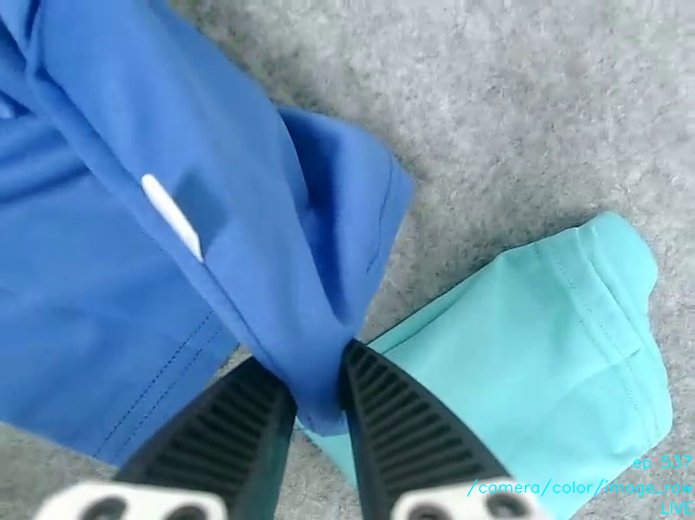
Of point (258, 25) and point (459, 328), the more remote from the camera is point (459, 328).
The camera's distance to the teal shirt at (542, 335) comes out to 0.232 m.
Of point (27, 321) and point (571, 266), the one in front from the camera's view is point (27, 321).
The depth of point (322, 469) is 0.241 m.
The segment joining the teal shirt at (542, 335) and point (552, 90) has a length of 0.113 m.
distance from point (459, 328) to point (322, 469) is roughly 0.100 m
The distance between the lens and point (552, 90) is 0.222 m.
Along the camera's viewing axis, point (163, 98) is 0.109 m out.
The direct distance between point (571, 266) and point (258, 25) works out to 0.163 m.
